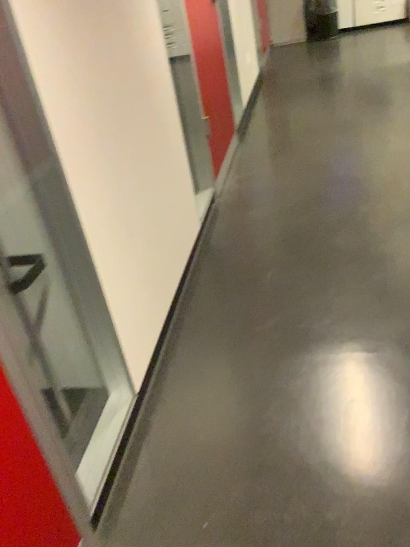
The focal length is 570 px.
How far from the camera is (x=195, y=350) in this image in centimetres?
223

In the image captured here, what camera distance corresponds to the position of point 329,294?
7.81 feet

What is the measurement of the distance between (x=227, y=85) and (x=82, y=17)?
10.0 feet

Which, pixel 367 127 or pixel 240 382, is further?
pixel 367 127

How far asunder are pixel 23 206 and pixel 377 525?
1280 mm

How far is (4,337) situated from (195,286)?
1.50m

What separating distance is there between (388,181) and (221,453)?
6.66 feet

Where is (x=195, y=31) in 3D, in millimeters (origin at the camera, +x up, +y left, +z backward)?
(1400, 56, -3290)

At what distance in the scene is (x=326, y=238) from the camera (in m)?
2.78

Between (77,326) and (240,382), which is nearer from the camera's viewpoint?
(77,326)

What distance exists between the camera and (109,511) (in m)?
1.65

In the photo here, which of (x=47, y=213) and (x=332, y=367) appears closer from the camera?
(x=47, y=213)

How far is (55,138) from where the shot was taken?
4.95ft

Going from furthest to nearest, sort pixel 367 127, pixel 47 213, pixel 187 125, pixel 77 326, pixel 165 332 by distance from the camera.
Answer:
pixel 367 127, pixel 187 125, pixel 165 332, pixel 77 326, pixel 47 213

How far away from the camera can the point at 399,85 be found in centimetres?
474

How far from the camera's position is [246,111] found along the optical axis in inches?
193

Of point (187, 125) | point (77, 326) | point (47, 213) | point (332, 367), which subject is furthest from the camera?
point (187, 125)

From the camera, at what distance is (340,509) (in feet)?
5.04

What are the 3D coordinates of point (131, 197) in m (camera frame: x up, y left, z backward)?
(0.28, 0.27, -2.09)

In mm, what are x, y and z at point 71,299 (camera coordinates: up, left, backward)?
(-79, 399, -1700)

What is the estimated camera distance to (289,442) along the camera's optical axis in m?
1.76

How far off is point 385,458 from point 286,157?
252 cm

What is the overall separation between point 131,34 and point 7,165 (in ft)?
3.09
